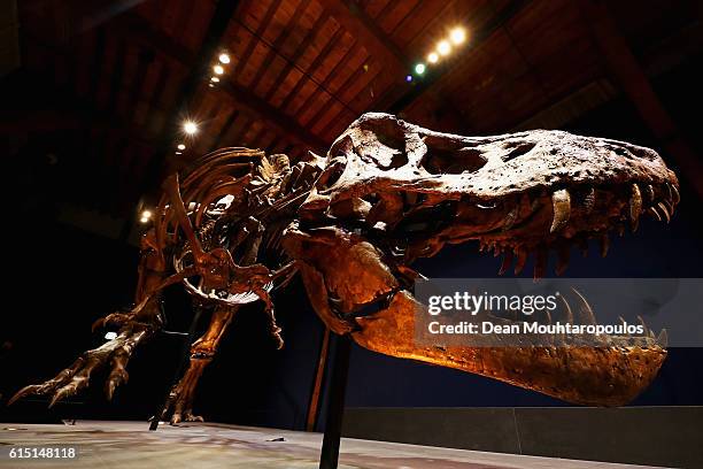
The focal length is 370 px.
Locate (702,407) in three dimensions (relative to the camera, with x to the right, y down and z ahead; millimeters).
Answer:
(2843, 1401, 2963)

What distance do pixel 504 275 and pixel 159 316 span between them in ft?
12.7

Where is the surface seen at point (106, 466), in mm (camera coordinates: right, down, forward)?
(-981, 926, 1463)

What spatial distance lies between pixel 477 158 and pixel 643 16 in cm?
332

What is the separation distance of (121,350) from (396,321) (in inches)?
125

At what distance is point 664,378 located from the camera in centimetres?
323

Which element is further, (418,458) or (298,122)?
(298,122)

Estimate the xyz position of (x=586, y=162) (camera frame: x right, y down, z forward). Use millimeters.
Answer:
(780, -238, 1215)

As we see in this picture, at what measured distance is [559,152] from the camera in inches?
50.8

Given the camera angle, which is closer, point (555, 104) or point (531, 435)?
point (531, 435)

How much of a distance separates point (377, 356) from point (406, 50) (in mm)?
4232

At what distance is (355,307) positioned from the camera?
1622 millimetres

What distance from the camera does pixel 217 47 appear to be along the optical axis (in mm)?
4223

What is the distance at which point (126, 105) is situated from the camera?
18.1 feet

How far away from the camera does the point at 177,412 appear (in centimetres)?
479

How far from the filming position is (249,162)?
3936 mm

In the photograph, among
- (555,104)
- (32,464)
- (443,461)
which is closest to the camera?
(32,464)

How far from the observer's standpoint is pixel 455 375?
4516 mm

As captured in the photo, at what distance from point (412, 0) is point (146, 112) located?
13.9 feet

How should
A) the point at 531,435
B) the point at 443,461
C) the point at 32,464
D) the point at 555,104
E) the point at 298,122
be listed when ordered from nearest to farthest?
the point at 32,464
the point at 443,461
the point at 531,435
the point at 555,104
the point at 298,122

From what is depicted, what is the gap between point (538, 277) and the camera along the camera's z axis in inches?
53.0

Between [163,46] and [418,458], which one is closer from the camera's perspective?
[418,458]

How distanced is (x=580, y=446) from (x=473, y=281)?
254 cm
